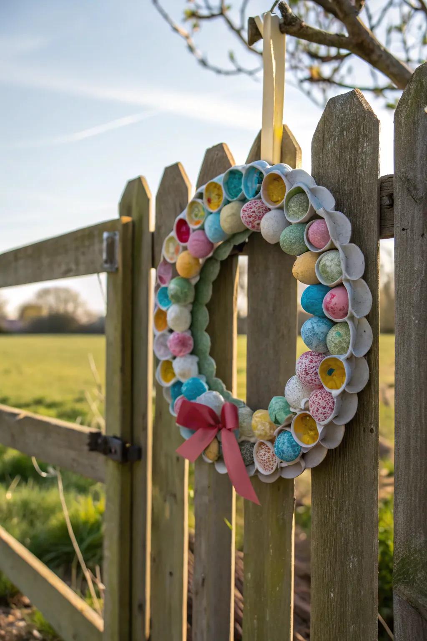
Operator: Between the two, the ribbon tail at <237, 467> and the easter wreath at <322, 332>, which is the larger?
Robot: The easter wreath
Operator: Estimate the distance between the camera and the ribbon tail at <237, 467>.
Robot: ~98.1 cm
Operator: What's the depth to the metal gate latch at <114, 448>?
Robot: ~129.7 cm
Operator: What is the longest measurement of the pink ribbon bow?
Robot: ~18.2 cm
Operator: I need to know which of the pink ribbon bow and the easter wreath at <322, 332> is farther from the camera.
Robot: The pink ribbon bow
